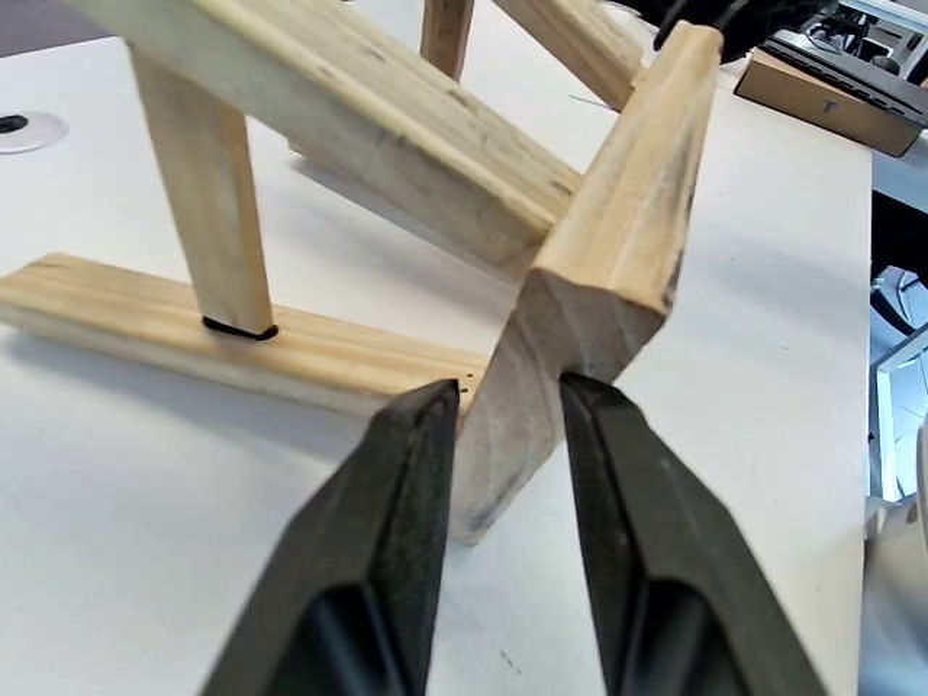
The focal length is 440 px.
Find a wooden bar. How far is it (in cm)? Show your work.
Position in the image: (595, 300)
Edges: (538, 256), (657, 327)
Size in the image = sqrt((657 - 538)^2 + (327 - 256)^2) = 139 px
Physical size: about 2.6 cm
Distance = focal length * physical size / size in the image = 440 * 2.6 / 139 = 8.2 cm
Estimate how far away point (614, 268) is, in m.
0.08
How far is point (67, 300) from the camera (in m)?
0.18
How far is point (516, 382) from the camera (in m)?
0.10
